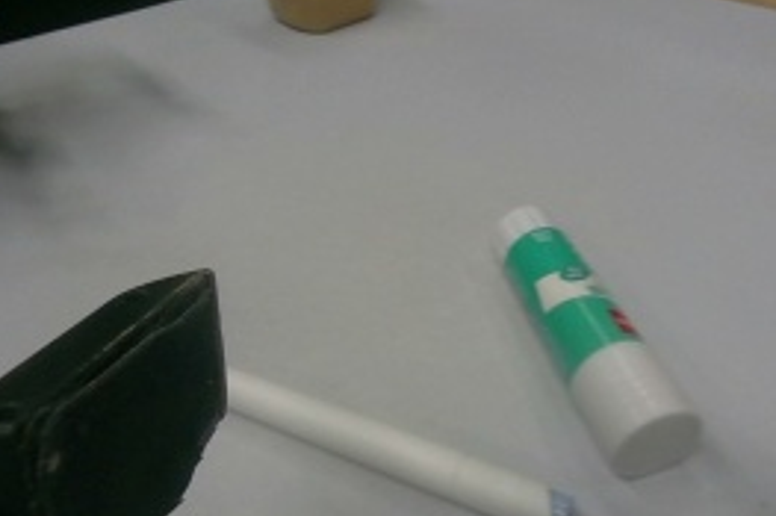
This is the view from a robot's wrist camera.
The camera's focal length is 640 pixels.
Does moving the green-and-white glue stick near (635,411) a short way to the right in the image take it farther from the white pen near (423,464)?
yes
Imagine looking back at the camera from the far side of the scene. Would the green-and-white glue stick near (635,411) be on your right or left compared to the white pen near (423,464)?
left
